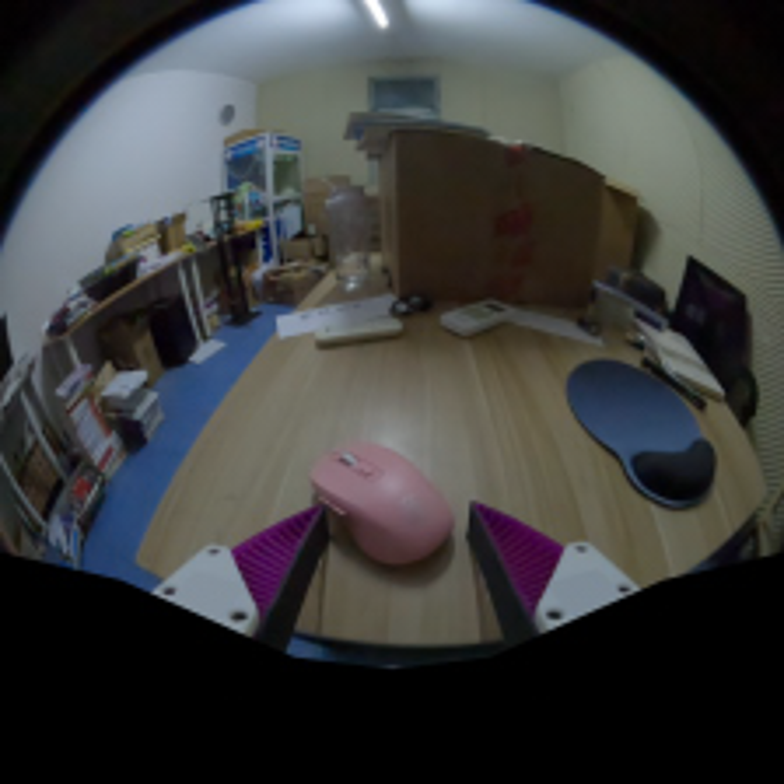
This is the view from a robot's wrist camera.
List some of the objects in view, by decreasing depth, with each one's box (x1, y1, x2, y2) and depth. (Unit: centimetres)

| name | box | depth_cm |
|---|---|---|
| large cardboard box | [301, 175, 350, 234] | 265.6 |
| large cardboard box | [158, 214, 186, 256] | 166.4 |
| large cardboard box | [595, 178, 640, 280] | 134.9 |
| clear plastic bottle | [326, 186, 371, 290] | 50.4 |
| white paper sheet | [276, 294, 396, 340] | 49.2 |
| white paper sheet | [508, 308, 606, 346] | 45.4 |
| large cardboard box | [378, 130, 606, 308] | 43.1 |
| white power strip | [315, 315, 402, 346] | 41.4 |
| pink computer mouse | [312, 441, 455, 564] | 16.5 |

